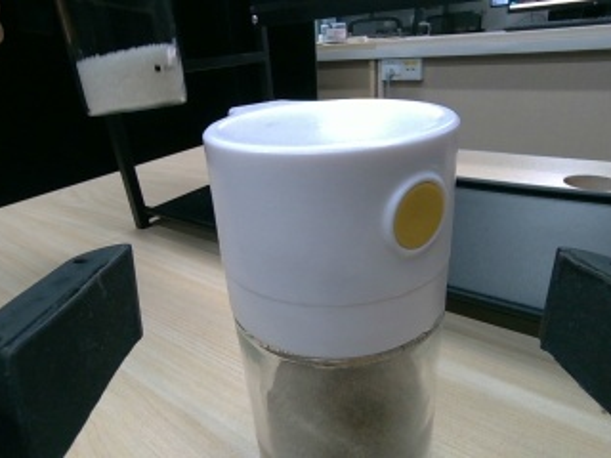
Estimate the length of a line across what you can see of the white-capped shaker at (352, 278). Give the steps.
Real size ≈ 5.5 cm
Endpoints: (226, 278), (445, 278)
Size in pixels = 445 - 226 = 219 px
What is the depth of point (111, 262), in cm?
8.2
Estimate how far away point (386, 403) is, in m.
0.108
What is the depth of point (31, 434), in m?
0.060
